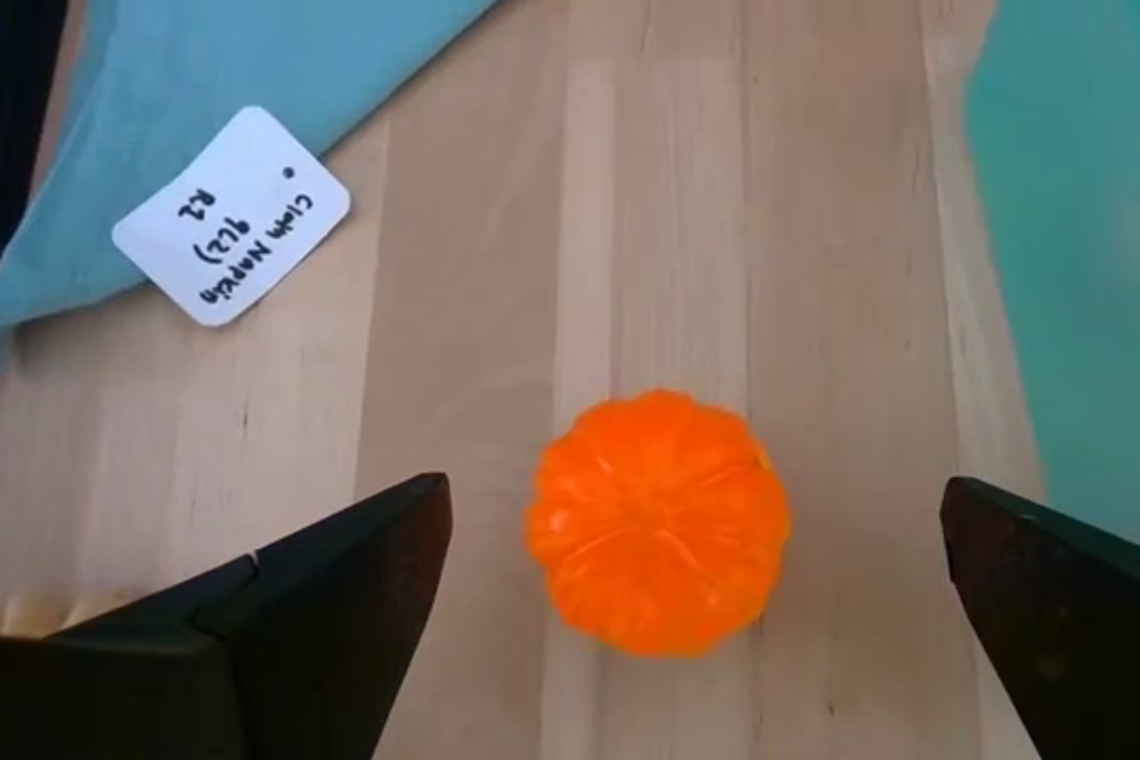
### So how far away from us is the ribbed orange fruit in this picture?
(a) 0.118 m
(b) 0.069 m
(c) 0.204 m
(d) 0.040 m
a

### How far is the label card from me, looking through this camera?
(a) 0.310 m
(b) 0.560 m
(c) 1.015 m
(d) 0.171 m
d

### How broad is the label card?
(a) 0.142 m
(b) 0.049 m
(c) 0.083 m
b

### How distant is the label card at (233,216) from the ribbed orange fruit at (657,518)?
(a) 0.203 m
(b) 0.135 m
b

